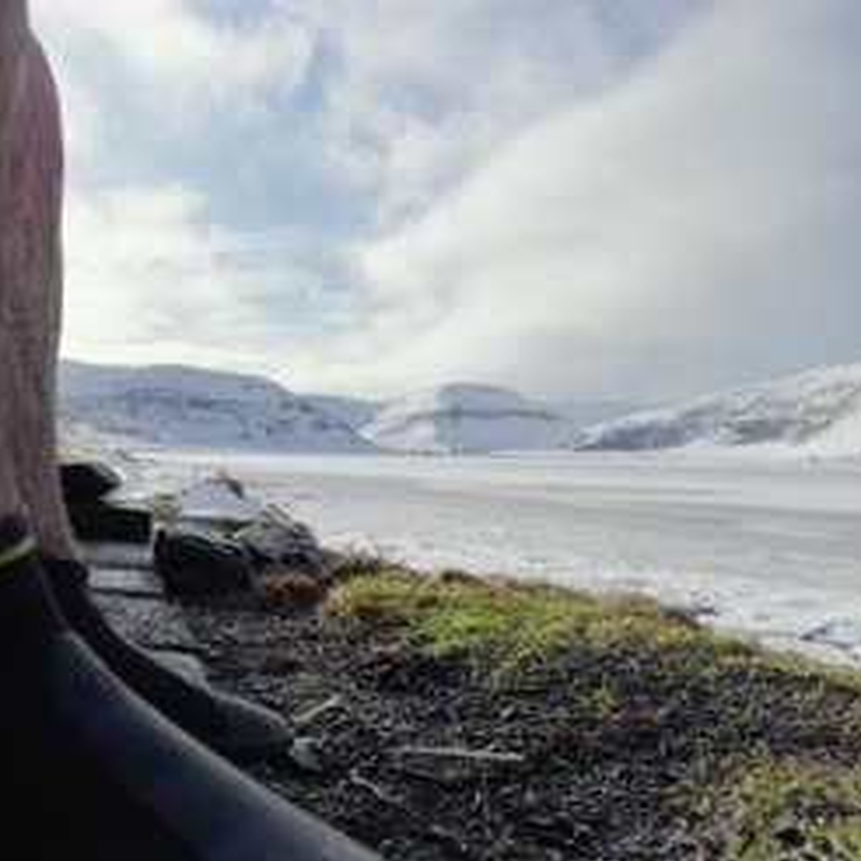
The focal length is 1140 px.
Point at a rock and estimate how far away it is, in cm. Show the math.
Pixel: (201, 561)
Endpoints: (155, 551), (253, 575)
Size in the image = sqrt((253 - 155)^2 + (575 - 551)^2) = 101 px
True size ≈ 28.0 cm
Depth = focal length * true size / size in the image = 1140 * 28.0 / 101 = 316.0 cm
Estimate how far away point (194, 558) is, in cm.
315.5
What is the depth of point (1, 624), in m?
0.87
